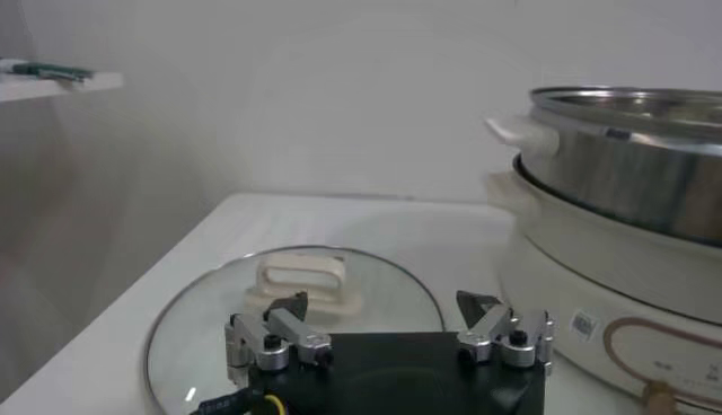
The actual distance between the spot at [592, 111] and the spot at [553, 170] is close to 0.057 metres.
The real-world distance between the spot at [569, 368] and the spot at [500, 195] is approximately 0.163 metres.
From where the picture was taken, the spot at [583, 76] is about 0.567 metres away.
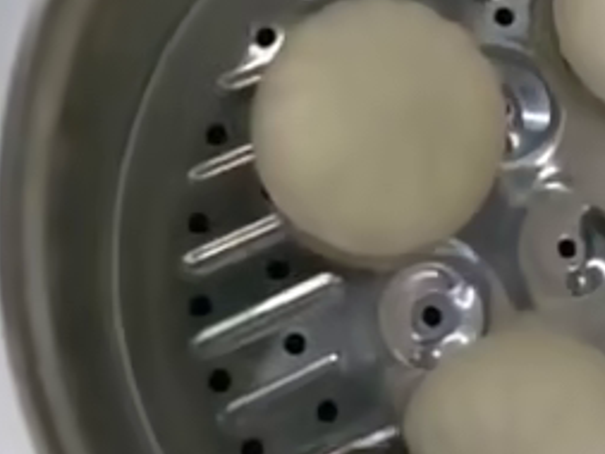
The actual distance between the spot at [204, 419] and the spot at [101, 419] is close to 0.028 metres.
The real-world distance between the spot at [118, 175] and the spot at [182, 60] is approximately 0.042 metres.
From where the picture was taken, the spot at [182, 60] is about 0.250 metres away.
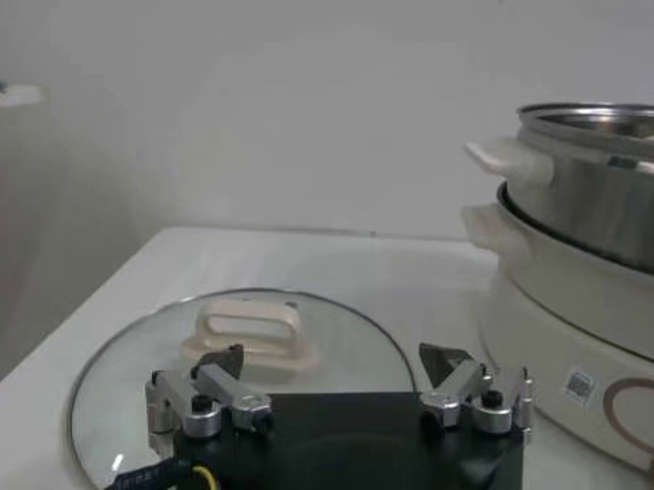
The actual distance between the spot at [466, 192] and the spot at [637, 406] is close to 0.402 metres.
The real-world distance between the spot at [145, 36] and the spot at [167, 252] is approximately 0.289 metres.
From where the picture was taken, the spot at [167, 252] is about 0.589 metres away.
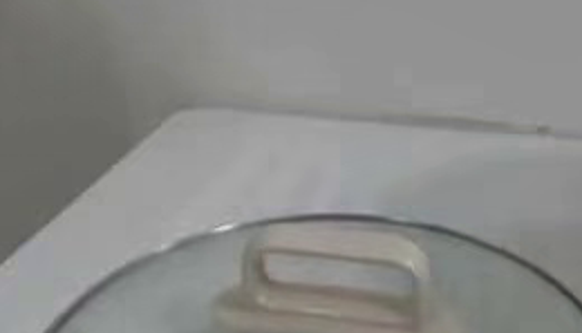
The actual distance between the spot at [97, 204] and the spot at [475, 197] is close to 0.261 metres.
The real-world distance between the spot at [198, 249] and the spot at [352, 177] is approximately 0.142 metres.
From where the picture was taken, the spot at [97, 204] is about 0.526 metres away.
